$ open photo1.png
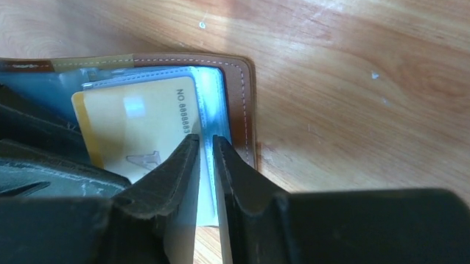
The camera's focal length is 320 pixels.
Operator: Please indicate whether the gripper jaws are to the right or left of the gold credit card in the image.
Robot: right
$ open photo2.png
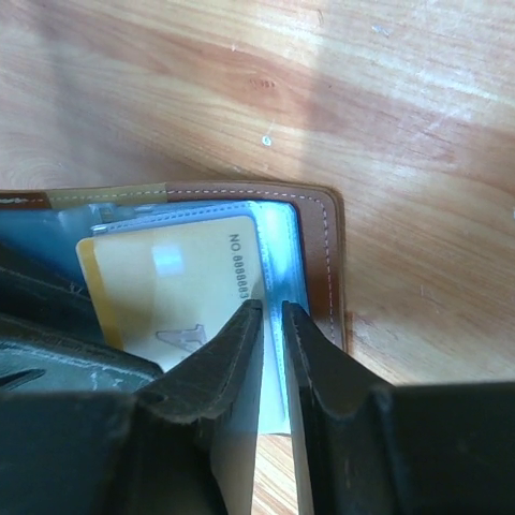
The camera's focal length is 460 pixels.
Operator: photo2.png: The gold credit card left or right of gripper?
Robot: left
